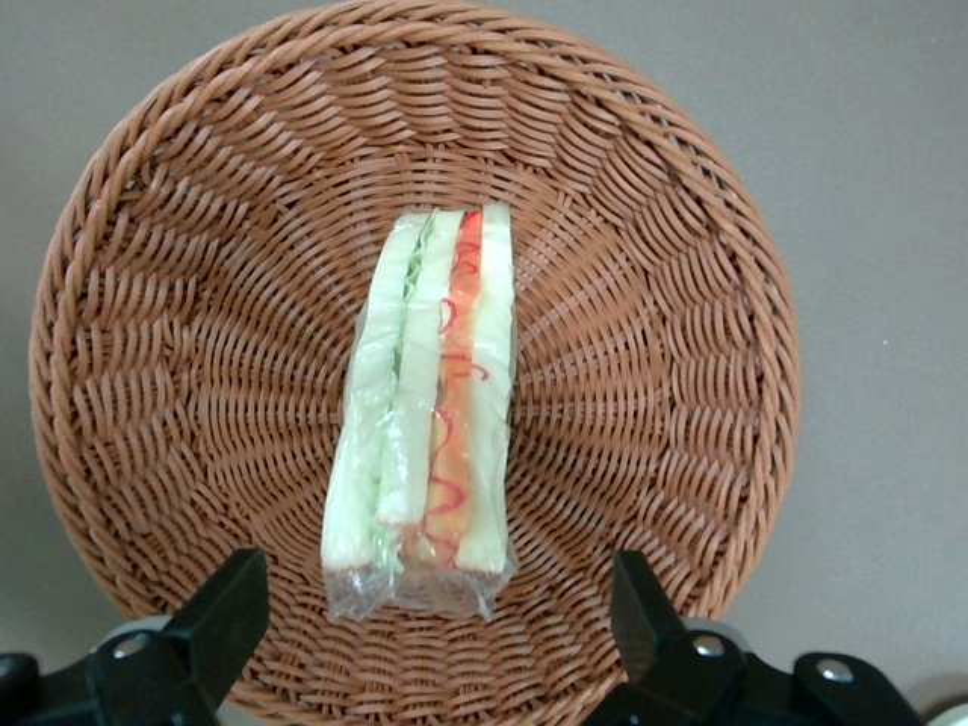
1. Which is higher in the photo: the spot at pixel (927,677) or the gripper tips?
The gripper tips
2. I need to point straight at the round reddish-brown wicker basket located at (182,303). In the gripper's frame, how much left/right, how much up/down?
Left 4.8 in, up 2.6 in
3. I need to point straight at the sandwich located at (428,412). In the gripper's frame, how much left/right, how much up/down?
Left 0.2 in, up 1.6 in
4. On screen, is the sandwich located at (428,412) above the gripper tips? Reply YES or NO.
YES
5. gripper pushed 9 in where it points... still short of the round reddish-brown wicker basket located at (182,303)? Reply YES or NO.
NO
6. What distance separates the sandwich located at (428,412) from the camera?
6.5 in
